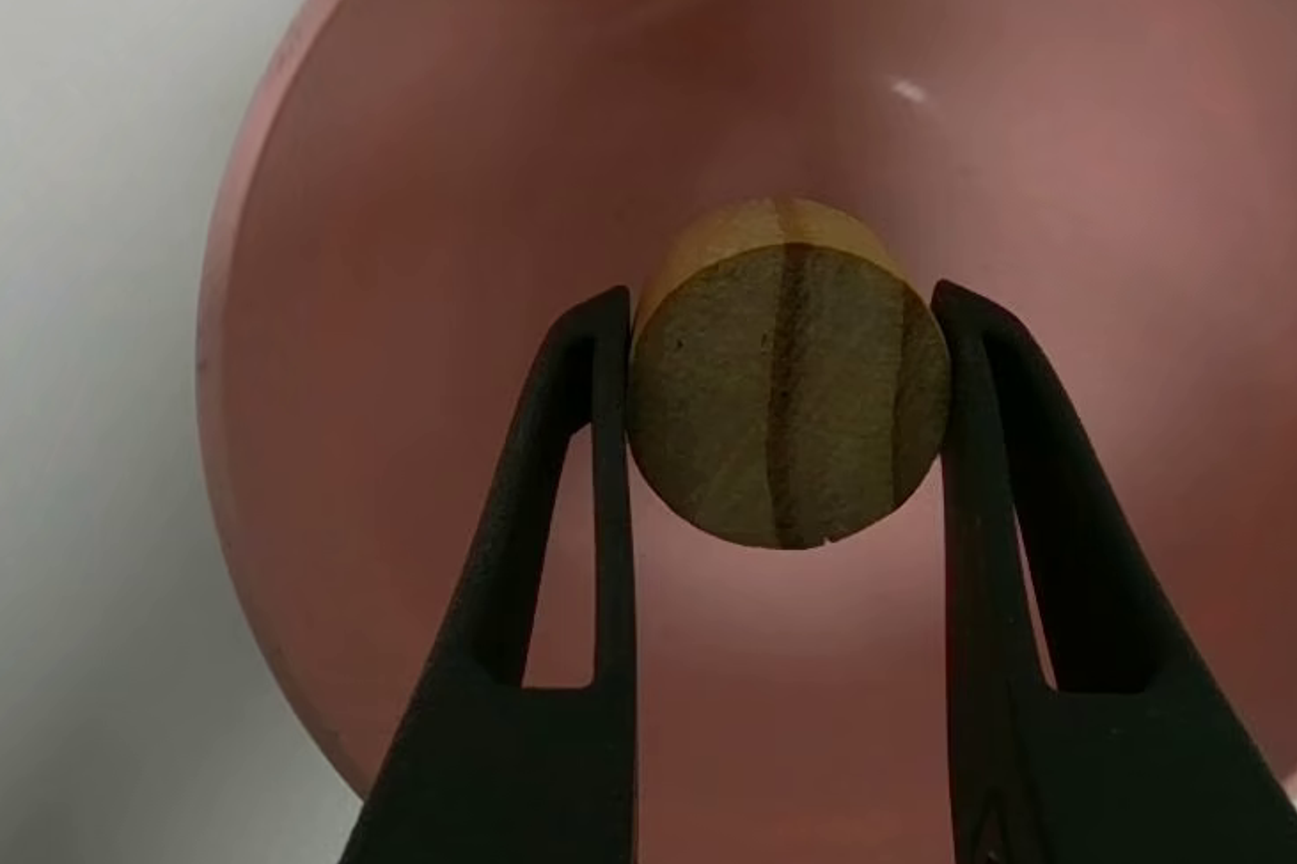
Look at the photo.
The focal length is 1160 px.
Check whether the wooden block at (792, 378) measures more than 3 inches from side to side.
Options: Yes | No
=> No
